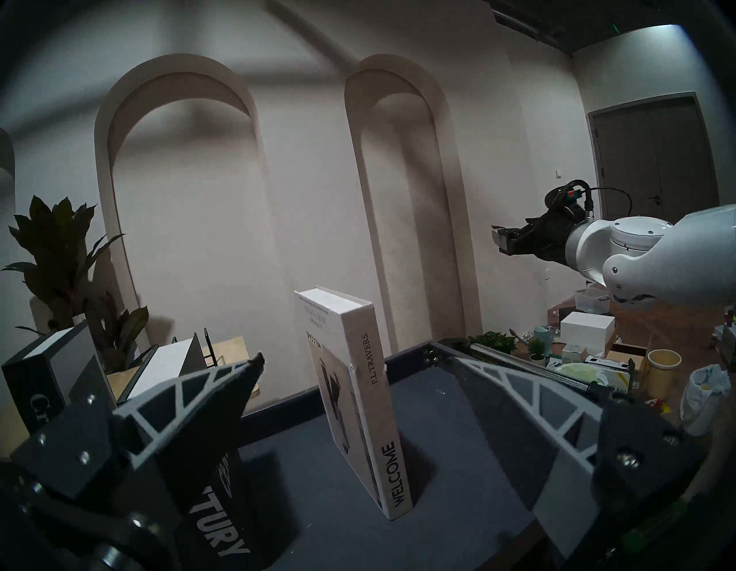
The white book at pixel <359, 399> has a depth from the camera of 24.0 centimetres.
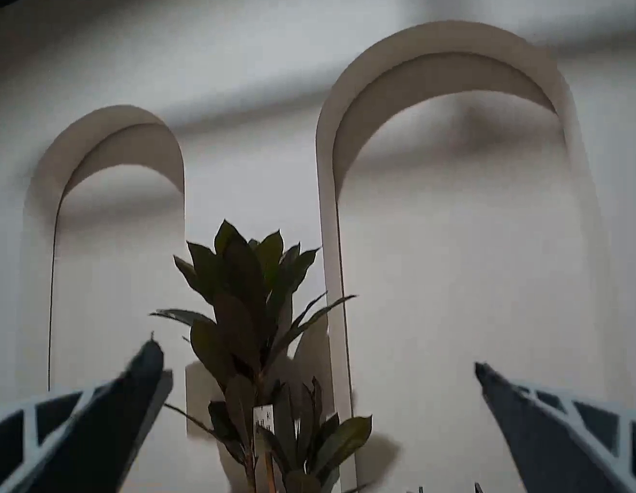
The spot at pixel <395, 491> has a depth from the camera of 141.6 centimetres.
